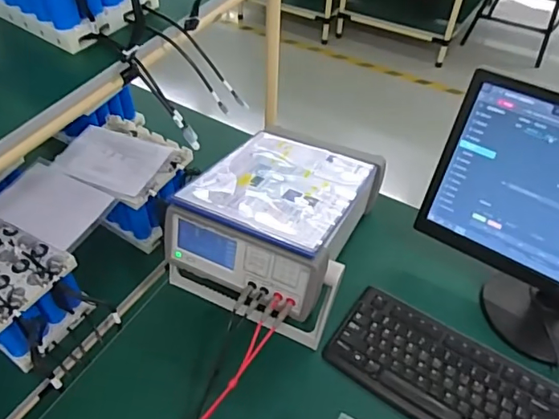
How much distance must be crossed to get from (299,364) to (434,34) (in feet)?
6.986

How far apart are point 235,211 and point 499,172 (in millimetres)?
358

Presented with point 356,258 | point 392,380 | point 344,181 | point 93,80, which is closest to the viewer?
point 93,80

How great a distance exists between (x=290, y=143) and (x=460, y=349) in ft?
1.405

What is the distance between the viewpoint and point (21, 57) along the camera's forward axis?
863mm

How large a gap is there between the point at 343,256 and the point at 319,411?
0.277 metres

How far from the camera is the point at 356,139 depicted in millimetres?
2521

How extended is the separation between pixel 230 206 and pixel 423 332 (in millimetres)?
344

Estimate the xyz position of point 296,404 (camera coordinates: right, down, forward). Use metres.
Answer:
(0.020, 0.277, 0.721)

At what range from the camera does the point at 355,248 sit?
35.98 inches

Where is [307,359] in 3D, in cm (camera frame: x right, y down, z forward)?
(3.7, 22.4, 76.1)

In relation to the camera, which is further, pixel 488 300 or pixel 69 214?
pixel 69 214

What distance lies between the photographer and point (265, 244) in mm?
667

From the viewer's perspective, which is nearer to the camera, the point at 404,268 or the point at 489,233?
the point at 489,233

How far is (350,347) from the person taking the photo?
762mm

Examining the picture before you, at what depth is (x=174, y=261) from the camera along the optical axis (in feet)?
2.458

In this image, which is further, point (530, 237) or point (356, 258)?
point (356, 258)

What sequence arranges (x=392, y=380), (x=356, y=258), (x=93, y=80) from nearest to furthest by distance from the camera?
(x=93, y=80), (x=392, y=380), (x=356, y=258)

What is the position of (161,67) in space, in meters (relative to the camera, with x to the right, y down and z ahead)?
(-0.528, -0.620, 2.170)

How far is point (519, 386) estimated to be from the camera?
0.734m

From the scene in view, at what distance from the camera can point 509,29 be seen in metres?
2.588

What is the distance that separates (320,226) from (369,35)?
7.187 feet

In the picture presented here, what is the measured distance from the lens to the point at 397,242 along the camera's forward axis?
922mm
